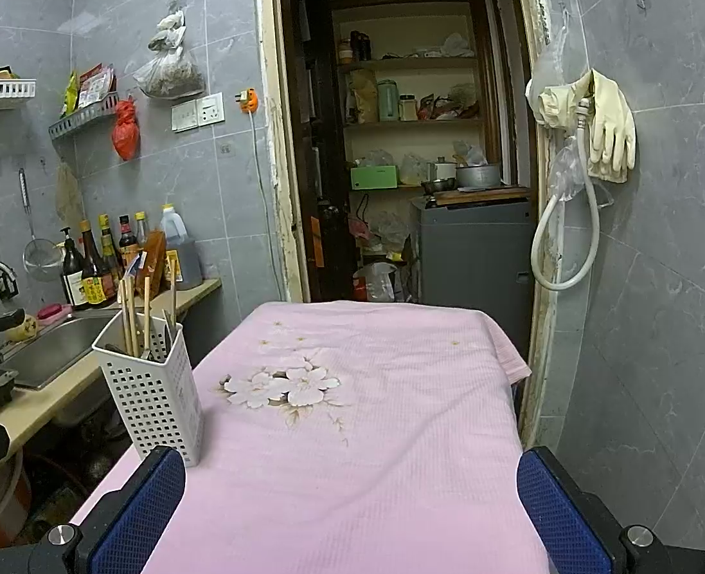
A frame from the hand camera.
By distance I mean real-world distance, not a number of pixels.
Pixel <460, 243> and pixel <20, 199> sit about 149 cm from each other.
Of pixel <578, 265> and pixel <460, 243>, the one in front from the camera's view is pixel <578, 265>.
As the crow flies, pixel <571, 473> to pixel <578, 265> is 62 cm.
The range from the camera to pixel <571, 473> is 96 cm.
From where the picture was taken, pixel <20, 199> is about 88 cm away.
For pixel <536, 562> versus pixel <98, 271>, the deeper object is pixel <98, 271>.
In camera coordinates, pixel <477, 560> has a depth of 26 cm.
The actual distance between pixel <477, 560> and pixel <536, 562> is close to 5 cm.
